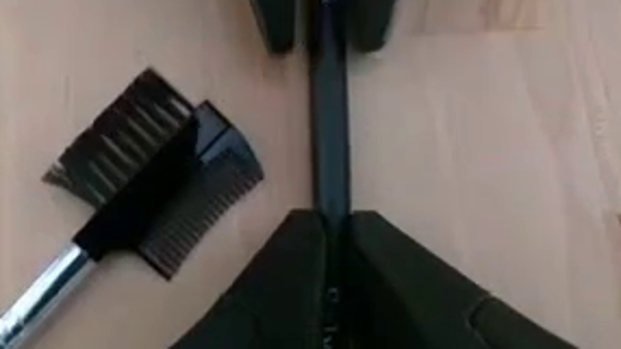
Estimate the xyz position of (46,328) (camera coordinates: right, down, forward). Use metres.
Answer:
(-0.037, 0.021, 0.097)

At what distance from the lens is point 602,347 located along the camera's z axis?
10.6cm

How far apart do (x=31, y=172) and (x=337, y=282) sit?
4.6 centimetres

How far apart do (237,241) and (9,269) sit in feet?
0.10

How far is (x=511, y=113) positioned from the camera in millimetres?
107

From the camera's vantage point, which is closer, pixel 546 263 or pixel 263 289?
pixel 263 289

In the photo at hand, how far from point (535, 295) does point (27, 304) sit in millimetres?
71

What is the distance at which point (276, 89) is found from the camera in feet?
0.35

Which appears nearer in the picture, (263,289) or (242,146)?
(263,289)

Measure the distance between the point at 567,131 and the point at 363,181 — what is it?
32 millimetres

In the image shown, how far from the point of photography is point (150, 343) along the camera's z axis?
98 mm

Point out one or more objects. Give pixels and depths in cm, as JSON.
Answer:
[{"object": "comb-headed brush", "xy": [142, 172], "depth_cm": 9.8}, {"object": "thin dark brush", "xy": [326, 141], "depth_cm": 10.3}]

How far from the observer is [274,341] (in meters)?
0.07

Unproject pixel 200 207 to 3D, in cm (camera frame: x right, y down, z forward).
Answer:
(-1.6, 0.5, 10.1)

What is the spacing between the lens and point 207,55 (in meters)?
0.10

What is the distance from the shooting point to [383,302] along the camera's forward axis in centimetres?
8.1

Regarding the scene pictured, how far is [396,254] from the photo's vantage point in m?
0.09
